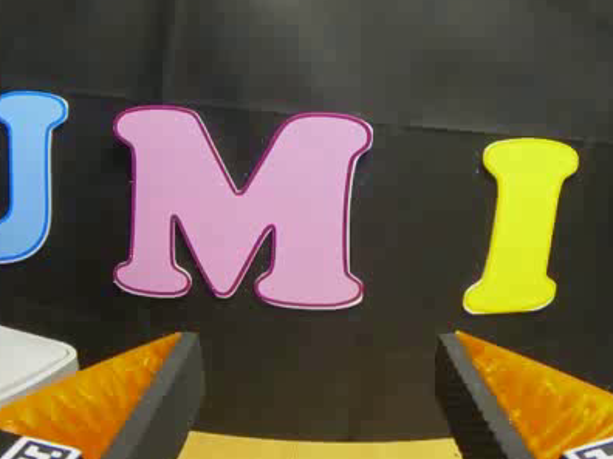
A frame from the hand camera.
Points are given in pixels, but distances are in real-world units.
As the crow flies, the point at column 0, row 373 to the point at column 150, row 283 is 0.305 m.
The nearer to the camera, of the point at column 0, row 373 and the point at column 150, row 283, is the point at column 0, row 373.
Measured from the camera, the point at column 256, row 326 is 0.722 m away.
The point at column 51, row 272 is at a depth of 0.689 m.
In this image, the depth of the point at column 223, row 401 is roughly 0.759 m.
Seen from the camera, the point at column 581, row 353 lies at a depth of 0.758 m.
